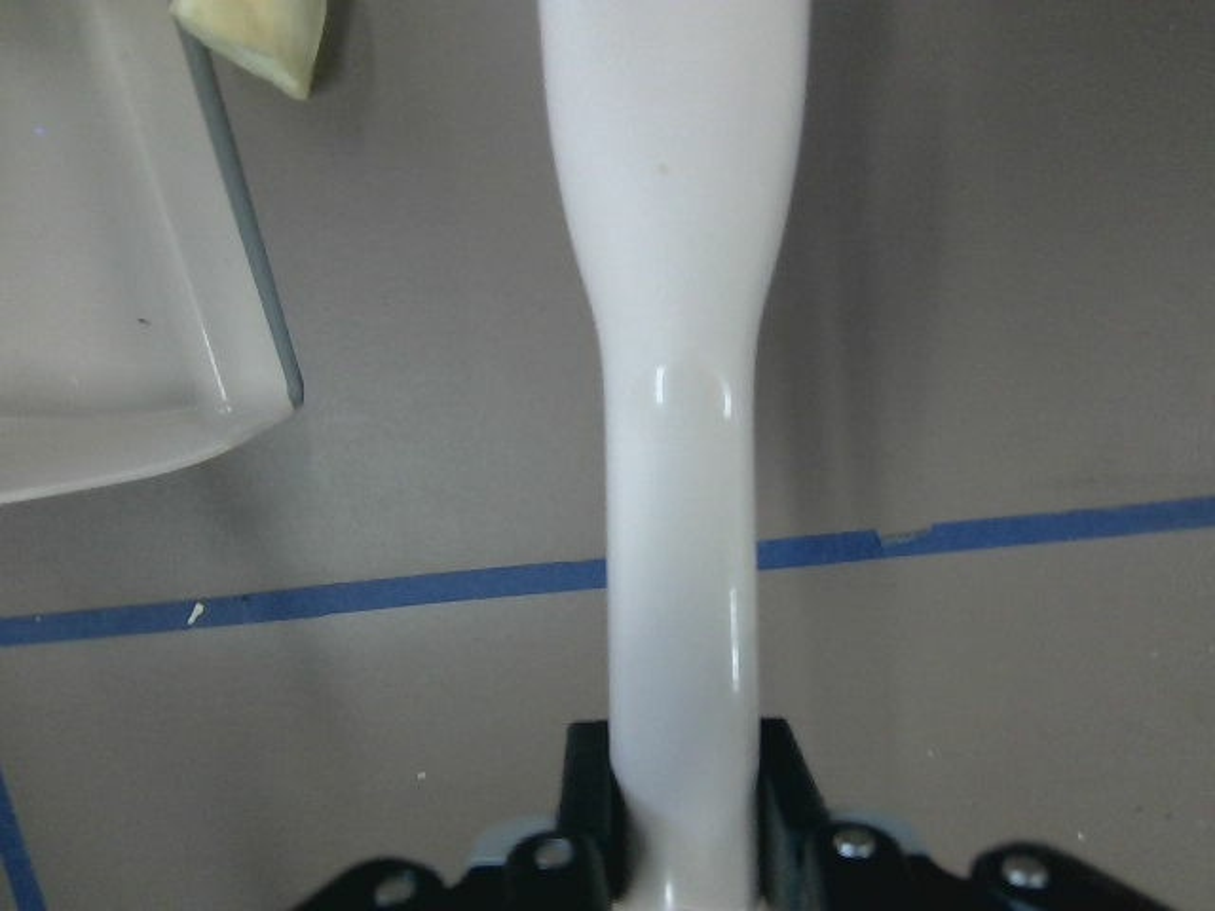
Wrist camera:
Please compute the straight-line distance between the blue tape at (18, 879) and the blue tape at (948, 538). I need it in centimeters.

33.0

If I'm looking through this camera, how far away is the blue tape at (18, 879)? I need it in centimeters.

29.9

